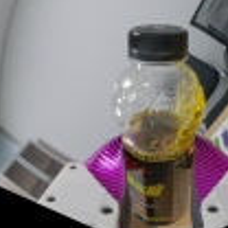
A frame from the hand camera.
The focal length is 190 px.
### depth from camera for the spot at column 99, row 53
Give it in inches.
approximately 65.6in

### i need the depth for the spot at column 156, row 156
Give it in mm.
approximately 109mm

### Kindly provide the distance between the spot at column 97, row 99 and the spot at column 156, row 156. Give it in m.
approximately 1.829m

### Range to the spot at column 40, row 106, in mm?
approximately 2251mm

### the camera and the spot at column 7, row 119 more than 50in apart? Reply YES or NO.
YES

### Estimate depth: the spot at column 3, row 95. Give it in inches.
approximately 97.7in

